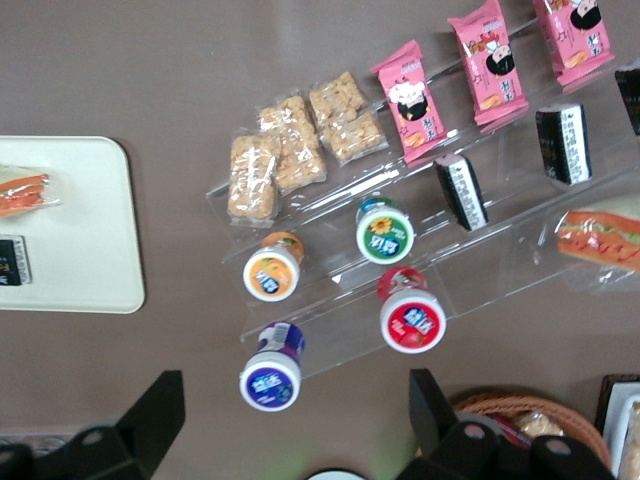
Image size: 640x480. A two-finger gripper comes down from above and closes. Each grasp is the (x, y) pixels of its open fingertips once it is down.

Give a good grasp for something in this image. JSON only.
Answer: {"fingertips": [[369, 321], [447, 297]]}

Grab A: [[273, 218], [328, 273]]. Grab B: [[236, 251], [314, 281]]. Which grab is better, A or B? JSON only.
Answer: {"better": "B", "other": "slips"}

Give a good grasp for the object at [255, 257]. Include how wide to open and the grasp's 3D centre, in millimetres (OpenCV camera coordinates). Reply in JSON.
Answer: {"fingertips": [[243, 251], [306, 283]], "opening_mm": 76, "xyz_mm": [-53, 29, 414]}

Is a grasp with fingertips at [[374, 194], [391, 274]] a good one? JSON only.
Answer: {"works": false, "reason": "blocked"}

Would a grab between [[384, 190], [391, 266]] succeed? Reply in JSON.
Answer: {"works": false, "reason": "blocked"}

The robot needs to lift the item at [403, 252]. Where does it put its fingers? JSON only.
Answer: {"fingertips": [[348, 242], [418, 217]]}

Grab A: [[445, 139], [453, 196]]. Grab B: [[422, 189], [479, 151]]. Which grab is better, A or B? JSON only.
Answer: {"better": "B", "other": "finger_hits_object"}

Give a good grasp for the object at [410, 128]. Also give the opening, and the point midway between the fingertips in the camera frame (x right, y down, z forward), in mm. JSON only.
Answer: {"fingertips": [[424, 183], [474, 152]], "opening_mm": 60, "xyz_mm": [132, -77, 407]}

